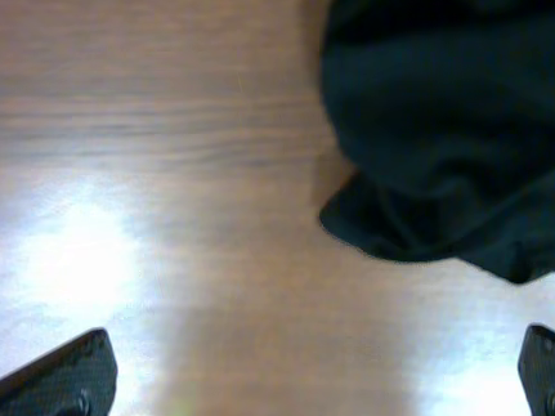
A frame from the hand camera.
**Question:** Which way, up or down in the wrist camera picture, should the jaws move so they point straight at the fabric at pixel (527,84)?
**Answer:** Up.

**Question:** How far does the hand have to reach forward to get level with the fabric at pixel (527,84), in metres?
**Answer:** 0.114 m.

**Question:** Q: lateral offset of the fabric at pixel (527,84) from the end effector's fingertips. Report lengths in metres.
**Answer:** 0.090 m to the right.

